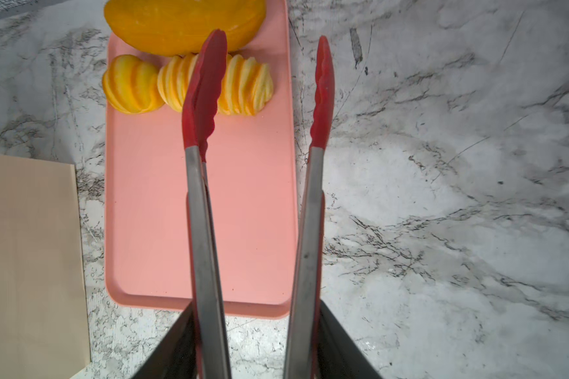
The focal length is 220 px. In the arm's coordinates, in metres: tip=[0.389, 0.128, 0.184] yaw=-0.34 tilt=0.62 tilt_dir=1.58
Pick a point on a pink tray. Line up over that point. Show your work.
Pink tray: at (250, 155)
Spot straight below the gripper: (289, 249)
Error right in the picture: about -0.045 m
Error up in the picture: about 0.108 m
Picture right, in the arm's axes = (cos(yaw), sin(yaw)) = (cos(-0.34), sin(-0.34)) = (0.943, -0.333)
Picture up, in the arm's axes = (-sin(yaw), cos(yaw)) = (0.333, 0.943)
Move = error right * picture right + error up * picture up = -0.045 * (0.943, -0.333) + 0.108 * (0.333, 0.943) = (-0.006, 0.117) m
Target = tip + move = (0.389, 0.128) + (-0.006, 0.117) = (0.383, 0.245) m
Distance to move = sqrt((-0.006)^2 + 0.117^2) = 0.117 m
Lined up before moving (within 0.02 m)? 0.117 >= 0.02, so no
